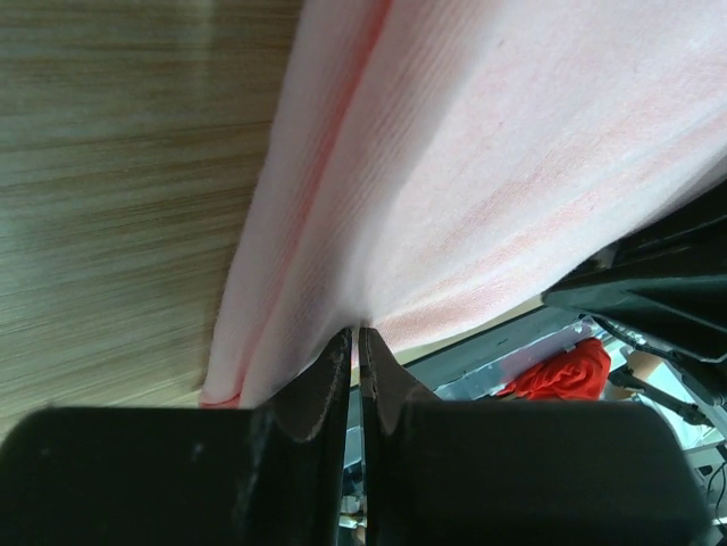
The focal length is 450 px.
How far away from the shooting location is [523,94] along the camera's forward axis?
0.084 metres

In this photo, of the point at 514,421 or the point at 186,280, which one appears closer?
the point at 514,421

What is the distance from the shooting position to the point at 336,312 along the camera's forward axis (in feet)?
0.377

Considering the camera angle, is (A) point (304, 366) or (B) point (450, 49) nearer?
(B) point (450, 49)

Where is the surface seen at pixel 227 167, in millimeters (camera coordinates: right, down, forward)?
(-20, -16, 64)

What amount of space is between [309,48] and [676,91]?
105mm

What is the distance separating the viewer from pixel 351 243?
0.093m

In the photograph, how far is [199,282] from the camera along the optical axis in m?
0.087

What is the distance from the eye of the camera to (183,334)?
0.336 ft

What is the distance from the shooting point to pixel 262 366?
0.116 metres

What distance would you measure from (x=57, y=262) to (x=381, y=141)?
5.2 centimetres

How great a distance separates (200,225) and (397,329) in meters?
0.099

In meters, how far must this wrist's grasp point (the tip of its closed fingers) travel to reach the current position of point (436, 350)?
0.140

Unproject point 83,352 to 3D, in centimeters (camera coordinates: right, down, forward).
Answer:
(-5.6, 1.5, 8.8)

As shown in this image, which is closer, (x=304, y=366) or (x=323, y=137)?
(x=323, y=137)

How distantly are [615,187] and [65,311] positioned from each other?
0.154 meters

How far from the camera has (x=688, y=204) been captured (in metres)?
0.181

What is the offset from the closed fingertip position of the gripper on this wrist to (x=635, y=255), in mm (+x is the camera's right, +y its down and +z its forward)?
(120, -27, 41)

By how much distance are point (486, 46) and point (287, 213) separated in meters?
0.041

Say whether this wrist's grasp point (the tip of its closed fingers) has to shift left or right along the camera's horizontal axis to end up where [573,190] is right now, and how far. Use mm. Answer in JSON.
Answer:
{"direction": "right", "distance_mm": 65}

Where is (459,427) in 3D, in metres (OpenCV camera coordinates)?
(0.007, 0.011, 0.033)

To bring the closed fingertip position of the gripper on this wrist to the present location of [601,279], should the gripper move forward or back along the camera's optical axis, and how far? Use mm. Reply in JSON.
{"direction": "forward", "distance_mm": 46}

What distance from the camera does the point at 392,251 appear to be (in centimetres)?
11.2

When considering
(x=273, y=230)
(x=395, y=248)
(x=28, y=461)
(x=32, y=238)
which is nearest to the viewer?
(x=28, y=461)

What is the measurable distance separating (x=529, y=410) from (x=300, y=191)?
5.3 centimetres

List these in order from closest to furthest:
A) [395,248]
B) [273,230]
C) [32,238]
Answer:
1. [32,238]
2. [273,230]
3. [395,248]

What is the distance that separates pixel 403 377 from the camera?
0.315ft
